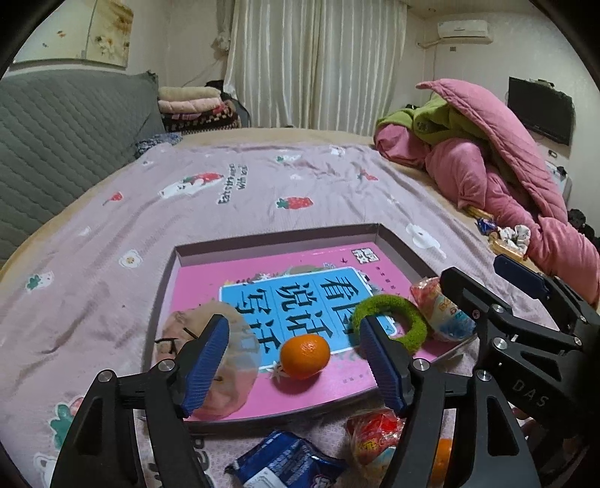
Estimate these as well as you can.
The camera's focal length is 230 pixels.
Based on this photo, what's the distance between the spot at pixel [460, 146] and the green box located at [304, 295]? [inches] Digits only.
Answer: Not found.
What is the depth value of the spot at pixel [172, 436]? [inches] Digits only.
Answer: 1.6
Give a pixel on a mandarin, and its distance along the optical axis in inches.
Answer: [305, 356], 6.1 inches
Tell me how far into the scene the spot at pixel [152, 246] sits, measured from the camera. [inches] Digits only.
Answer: 12.2
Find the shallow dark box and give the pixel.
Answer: [398, 244]
